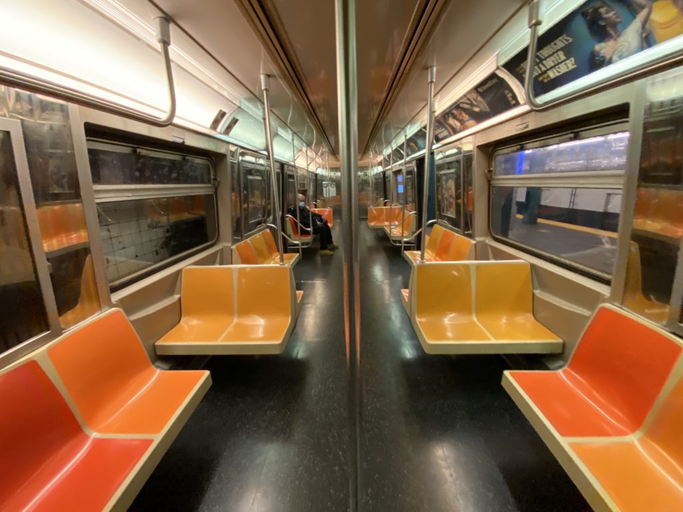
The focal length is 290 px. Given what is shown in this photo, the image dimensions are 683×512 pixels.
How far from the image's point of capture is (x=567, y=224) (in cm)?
777

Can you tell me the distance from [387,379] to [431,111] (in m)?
2.04

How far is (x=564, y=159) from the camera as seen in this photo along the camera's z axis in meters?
2.38

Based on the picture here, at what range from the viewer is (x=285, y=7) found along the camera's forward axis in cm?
146

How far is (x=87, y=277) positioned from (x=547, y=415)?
2.59 metres

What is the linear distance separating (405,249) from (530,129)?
5.19 m

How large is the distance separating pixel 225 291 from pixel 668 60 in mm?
2718

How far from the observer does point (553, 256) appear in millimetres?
2404

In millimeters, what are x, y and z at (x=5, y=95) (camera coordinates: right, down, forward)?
(-1483, -711, 1300)

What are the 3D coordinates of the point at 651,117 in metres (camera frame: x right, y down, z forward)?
(1.52, -0.68, 1.44)

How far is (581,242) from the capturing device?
19.6 feet

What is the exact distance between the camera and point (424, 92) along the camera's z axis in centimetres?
296

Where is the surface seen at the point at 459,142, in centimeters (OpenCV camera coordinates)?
(154, -148, 383)

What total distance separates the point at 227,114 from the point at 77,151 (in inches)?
83.1

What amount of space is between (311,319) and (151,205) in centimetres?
200

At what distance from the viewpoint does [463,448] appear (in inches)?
67.4

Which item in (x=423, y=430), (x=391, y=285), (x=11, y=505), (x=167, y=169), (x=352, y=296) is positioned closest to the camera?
(x=352, y=296)

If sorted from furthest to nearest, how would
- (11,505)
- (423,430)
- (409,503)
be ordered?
(423,430) > (409,503) > (11,505)

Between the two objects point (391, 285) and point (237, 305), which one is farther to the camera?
point (391, 285)

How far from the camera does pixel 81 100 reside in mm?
1049

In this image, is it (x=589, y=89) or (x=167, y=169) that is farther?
(x=167, y=169)

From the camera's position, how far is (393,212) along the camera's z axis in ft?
27.7

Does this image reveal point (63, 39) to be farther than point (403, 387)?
No
